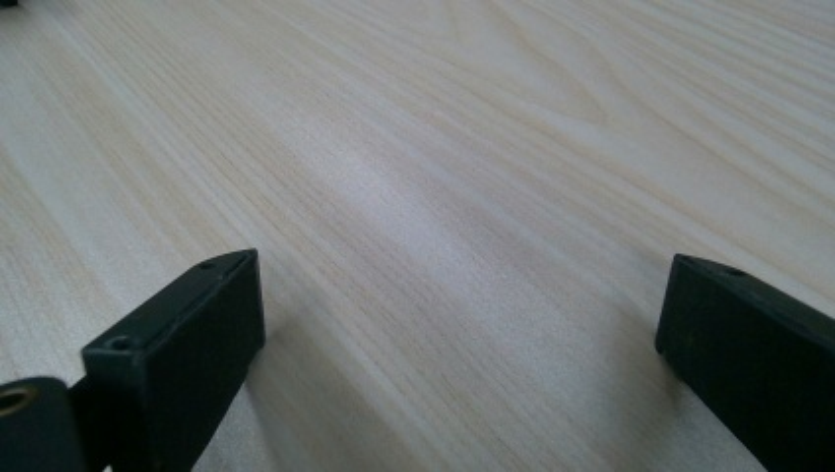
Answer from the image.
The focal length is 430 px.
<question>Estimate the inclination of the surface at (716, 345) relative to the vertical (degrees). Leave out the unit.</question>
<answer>7</answer>
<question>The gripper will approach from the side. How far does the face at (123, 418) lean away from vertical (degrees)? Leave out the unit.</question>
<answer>52</answer>
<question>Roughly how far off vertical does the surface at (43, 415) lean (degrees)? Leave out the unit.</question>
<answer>44</answer>
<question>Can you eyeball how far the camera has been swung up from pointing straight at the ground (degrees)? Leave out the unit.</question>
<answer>27</answer>
